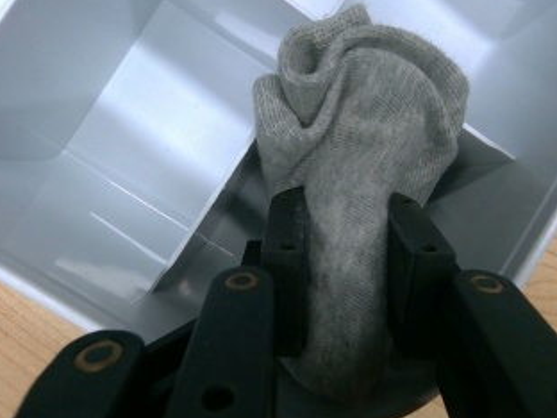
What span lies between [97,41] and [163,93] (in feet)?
0.088

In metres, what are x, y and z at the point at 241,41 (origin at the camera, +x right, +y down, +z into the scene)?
(-0.013, -0.060, 0.141)

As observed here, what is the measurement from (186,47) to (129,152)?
44mm

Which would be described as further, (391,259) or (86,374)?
(391,259)

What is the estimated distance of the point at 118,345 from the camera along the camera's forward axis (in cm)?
6.2

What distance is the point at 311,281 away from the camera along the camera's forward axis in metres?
0.088

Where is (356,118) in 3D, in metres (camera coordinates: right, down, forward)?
(0.018, -0.021, 0.090)

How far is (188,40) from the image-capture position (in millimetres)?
144

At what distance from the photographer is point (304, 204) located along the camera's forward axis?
0.095 m

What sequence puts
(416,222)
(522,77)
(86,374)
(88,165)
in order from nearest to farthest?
1. (86,374)
2. (416,222)
3. (522,77)
4. (88,165)

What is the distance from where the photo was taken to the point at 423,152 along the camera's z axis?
9.3 centimetres

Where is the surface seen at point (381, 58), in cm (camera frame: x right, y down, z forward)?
(2.4, -3.4, 8.7)

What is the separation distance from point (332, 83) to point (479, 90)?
82 millimetres

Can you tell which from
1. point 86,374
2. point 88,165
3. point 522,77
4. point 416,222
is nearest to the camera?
point 86,374

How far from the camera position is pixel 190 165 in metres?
0.146

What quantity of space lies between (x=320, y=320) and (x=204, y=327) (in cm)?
3.2

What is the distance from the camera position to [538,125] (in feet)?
0.309

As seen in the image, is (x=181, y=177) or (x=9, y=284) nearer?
(x=9, y=284)

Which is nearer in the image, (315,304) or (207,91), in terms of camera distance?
(315,304)

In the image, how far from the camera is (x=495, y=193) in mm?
95

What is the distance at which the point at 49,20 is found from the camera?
103 millimetres

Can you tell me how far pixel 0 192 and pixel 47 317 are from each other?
0.070 m
